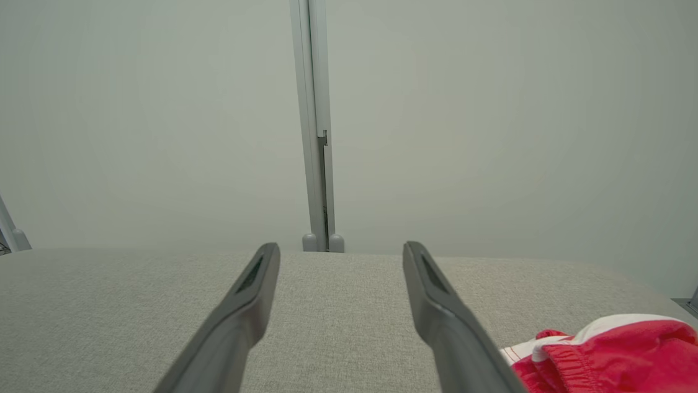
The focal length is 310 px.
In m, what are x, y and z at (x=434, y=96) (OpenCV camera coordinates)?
(0.177, -0.209, 0.669)

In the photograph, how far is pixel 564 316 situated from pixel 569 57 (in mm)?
544

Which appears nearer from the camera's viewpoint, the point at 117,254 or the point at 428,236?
the point at 117,254

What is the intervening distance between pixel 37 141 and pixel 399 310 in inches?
41.72

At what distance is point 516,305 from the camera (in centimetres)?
32.4

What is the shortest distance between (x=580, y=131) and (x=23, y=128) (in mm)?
1376

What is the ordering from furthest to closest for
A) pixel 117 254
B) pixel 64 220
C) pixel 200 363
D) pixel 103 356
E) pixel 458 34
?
pixel 64 220, pixel 458 34, pixel 117 254, pixel 103 356, pixel 200 363

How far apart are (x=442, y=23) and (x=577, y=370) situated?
24.96 inches

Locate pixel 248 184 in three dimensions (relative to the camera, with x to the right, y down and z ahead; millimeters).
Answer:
(-257, -31, 771)

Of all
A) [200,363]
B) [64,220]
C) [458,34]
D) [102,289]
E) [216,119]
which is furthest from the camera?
[64,220]

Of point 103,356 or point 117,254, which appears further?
point 117,254

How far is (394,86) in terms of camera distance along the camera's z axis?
0.671m

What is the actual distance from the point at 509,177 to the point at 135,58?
897mm

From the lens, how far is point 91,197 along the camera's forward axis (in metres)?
0.826

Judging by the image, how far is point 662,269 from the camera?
2.375 feet

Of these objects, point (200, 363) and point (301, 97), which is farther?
point (301, 97)

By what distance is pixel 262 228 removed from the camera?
0.805 m

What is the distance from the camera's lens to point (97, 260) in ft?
1.494

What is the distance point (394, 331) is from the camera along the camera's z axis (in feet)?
0.930

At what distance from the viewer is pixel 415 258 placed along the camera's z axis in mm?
96

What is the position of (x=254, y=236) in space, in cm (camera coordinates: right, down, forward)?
(-25.9, 11.0, 81.4)

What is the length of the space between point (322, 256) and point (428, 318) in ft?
1.239

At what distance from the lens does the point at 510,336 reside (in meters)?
0.278
